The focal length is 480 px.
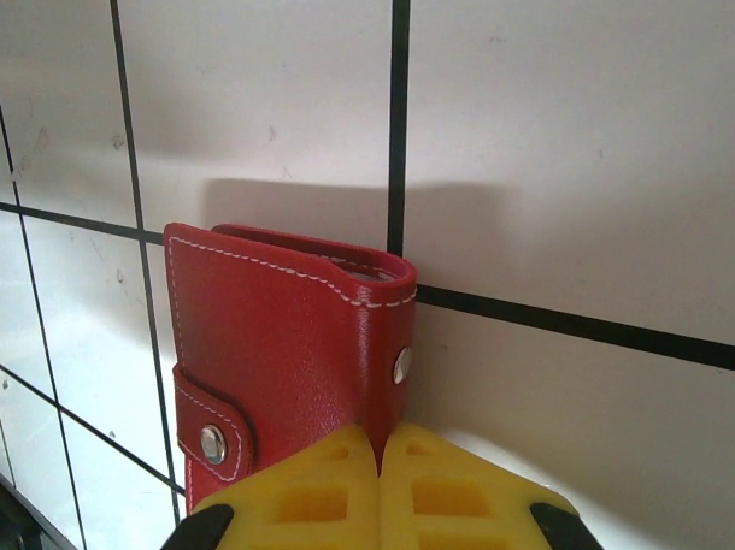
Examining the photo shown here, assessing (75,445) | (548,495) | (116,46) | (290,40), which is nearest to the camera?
(548,495)

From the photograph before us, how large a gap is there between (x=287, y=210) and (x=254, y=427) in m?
0.052

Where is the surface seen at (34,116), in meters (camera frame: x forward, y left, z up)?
(0.186, 0.131, 0.062)

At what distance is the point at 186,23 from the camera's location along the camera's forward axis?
0.408 feet

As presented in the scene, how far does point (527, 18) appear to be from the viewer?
0.077 m

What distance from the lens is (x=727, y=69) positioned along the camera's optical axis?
2.53 inches

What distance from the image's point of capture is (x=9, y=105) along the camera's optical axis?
0.645 feet

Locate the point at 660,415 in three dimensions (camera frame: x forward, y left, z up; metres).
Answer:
(0.078, -0.049, -0.023)

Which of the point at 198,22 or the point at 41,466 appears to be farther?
the point at 41,466

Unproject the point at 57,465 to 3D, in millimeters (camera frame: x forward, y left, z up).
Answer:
(261, 173, -106)

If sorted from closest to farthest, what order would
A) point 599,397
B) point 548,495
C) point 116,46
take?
1. point 548,495
2. point 599,397
3. point 116,46

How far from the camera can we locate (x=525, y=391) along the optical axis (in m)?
0.091

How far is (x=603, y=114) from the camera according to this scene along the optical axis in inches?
2.91

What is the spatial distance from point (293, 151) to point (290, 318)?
0.043 meters

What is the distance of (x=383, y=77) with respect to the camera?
9.5 centimetres

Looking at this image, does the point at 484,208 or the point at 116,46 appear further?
the point at 116,46

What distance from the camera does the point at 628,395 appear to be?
0.264 feet

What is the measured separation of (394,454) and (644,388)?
0.142ft

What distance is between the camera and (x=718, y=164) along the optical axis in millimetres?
67

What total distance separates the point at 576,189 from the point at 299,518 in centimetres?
6.8

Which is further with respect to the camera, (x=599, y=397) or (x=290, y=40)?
(x=290, y=40)

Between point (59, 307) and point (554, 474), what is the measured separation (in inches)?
8.40

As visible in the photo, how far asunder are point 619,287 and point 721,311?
1.4cm
